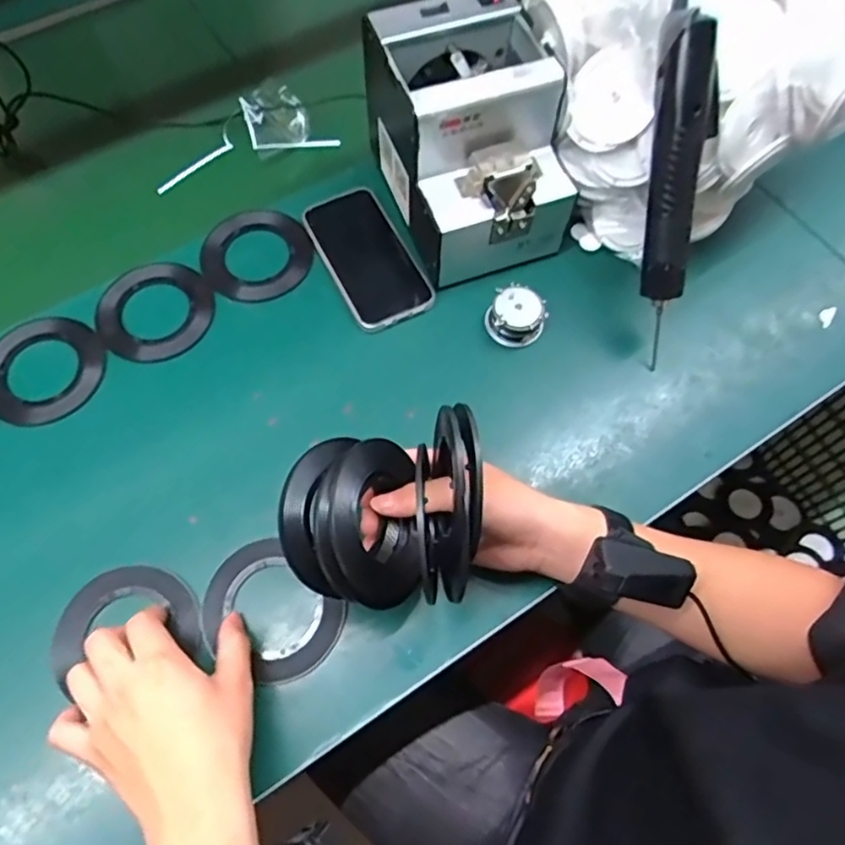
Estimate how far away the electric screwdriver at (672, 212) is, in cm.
48.5
